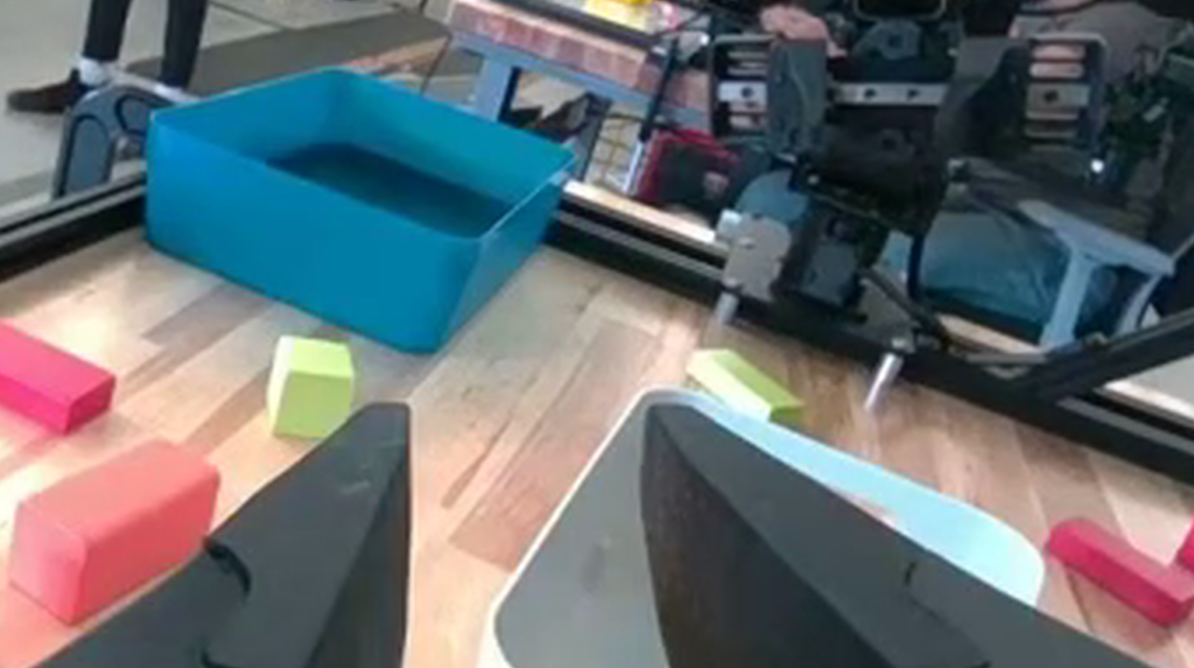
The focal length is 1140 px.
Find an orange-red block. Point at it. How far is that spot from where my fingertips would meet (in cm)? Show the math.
Where the fingertips would meet: at (547, 464), depth ≈ 11.0 cm
Orange-red block: at (110, 529), depth ≈ 33.7 cm
Forward = object depth - fingertip depth = 33.7 - 11.0 = 22.7 cm
Right of the fingertips ≈ -10.9 cm
Down from the fingertips ≈ 5.9 cm
Distance = sqrt(forward^2 + right^2 + down^2) = sqrt(22.7^2 + (-10.9)^2 + 5.9^2) = 25.9 cm
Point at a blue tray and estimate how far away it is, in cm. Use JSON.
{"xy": [351, 232], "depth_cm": 55.1}
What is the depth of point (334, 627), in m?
0.065
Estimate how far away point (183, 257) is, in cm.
59.2
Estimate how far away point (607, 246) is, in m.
0.778
